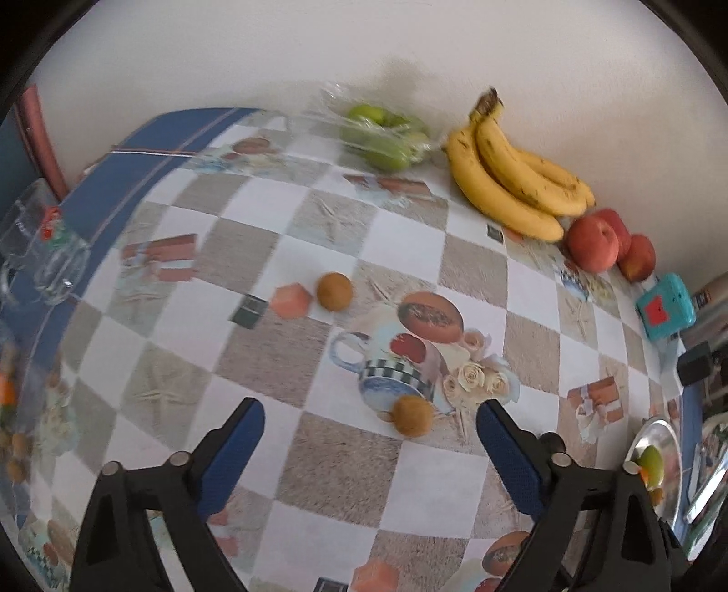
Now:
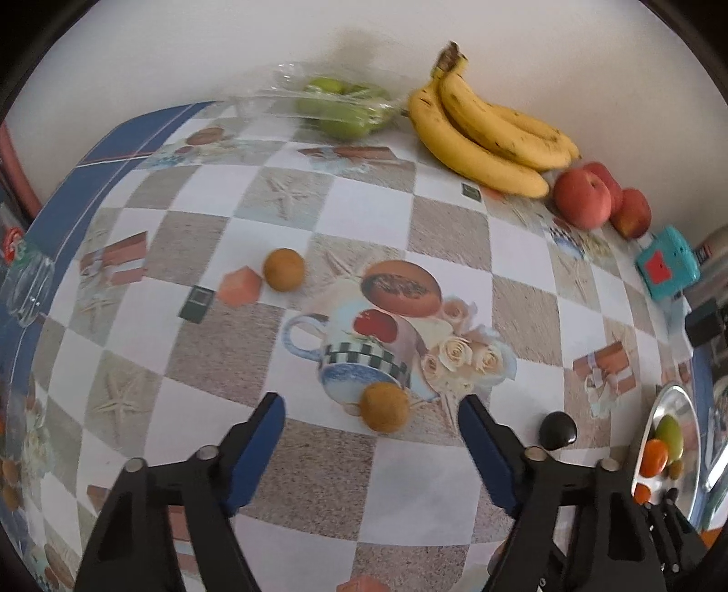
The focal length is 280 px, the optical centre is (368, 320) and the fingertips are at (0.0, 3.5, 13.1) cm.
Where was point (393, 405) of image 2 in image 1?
[422, 415]
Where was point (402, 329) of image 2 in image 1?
[429, 352]
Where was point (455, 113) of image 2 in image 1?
[487, 157]
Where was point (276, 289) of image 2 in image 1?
[325, 308]
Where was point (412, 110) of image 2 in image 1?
[450, 150]
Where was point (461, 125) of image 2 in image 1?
[492, 170]
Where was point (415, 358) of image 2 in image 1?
[439, 378]
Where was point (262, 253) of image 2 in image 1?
[314, 274]
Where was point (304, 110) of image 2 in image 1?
[352, 138]
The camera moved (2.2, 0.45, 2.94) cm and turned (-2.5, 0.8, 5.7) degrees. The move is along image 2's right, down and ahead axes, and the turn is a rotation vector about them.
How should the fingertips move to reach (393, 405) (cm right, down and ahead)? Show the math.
Match in image 1: (422, 415)
Lens distortion: small
Without the rotation = (422, 415) rotated by (2.5, -0.8, -5.7) degrees = (426, 396)
Disparity in x = 426 - 393 = 33 px
Pixels from centre = 426 - 368 = 58 px
Depth = (focal length · move right - pixels from centre · move ahead) / disparity = (280 · 2.2 - 58 · 2.94) / 33 = (616 - 170.52) / 33 = 445.48 / 33 = 13.5 cm
Right of the camera = (x - centre x) · depth / focal length = (393 - 368) · 13.5 / 280 = 1.2 cm
Down from the camera = (y - centre y) · depth / focal length = (405 - 320) · 13.5 / 280 = 4.1 cm
From the fingertips = (right, down, depth) - fingertips = (1.2, 4.1, 13.5) - (0.0, 3.5, 13.1) = (1.2, 0.6, 0.4) cm
Would the fingertips close on that exact spot? yes
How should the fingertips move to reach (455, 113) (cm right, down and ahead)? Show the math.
Match in image 1: (487, 157)
Lens distortion: too large to triangulate
Estimated depth ≈ 20.2 cm
Right of the camera ≈ 8.2 cm
Down from the camera ≈ -19.7 cm
From the fingertips = (right, down, depth) - fingertips = (8.2, -19.7, 20.2) - (0.0, 3.5, 13.1) = (8.2, -23.2, 7.1) cm
Would the fingertips close on that exact spot? no
